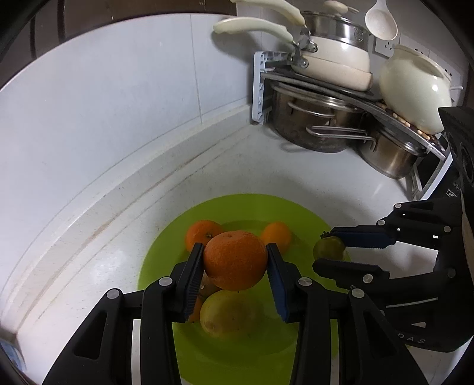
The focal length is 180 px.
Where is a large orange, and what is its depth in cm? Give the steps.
Pixel: (236, 257)
Edge pixels: (204, 266), (267, 255)
Apparent size = √((267 - 204)² + (266 - 255)²) = 64 px
Physical size ≈ 3.7 cm
Distance = focal length · physical size / apparent size = 180 · 3.7 / 64 = 10.4 cm
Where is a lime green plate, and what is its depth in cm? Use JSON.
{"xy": [262, 356], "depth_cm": 11.8}
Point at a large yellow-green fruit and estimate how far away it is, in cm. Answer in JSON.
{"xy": [229, 314], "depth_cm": 11.0}
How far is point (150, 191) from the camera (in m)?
0.258
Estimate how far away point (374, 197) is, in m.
0.243
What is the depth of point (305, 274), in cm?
16.9
